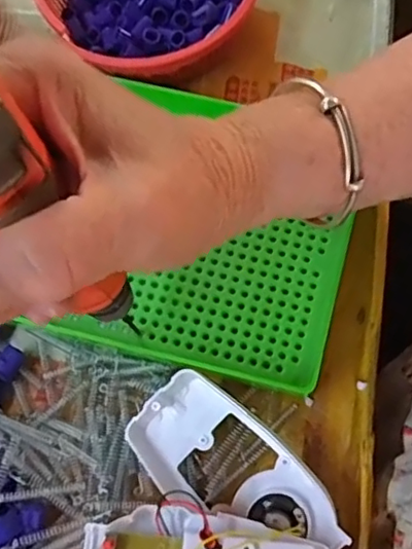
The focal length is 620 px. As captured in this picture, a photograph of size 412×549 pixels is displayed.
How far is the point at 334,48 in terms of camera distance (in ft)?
1.309

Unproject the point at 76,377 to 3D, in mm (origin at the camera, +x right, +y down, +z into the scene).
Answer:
(-67, 54, 332)

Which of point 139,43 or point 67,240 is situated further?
point 139,43

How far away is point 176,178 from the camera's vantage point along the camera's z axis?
19.9cm

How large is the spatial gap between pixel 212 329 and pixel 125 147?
0.519 feet

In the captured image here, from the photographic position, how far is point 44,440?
1.043 ft

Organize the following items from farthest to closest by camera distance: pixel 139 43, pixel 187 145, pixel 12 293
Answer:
pixel 139 43 > pixel 187 145 > pixel 12 293

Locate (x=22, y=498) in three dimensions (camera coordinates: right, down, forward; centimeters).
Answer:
(-8.8, 10.8, 30.7)

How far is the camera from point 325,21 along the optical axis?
408 mm

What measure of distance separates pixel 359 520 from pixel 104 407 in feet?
0.455

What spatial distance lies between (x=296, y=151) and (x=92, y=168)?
7.9 centimetres

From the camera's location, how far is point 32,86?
0.616ft

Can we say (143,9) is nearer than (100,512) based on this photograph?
No

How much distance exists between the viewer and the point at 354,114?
241 millimetres

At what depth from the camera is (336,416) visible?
0.323 m

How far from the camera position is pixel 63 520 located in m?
0.310

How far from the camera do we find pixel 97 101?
7.71 inches

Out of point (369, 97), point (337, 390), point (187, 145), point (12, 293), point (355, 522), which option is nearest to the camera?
point (12, 293)

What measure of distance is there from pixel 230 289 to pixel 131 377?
7.0 centimetres

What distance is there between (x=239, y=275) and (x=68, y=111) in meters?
0.171

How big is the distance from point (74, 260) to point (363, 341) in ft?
0.693

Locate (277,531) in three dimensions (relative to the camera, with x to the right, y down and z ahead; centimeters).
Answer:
(3.3, 11.6, 27.9)
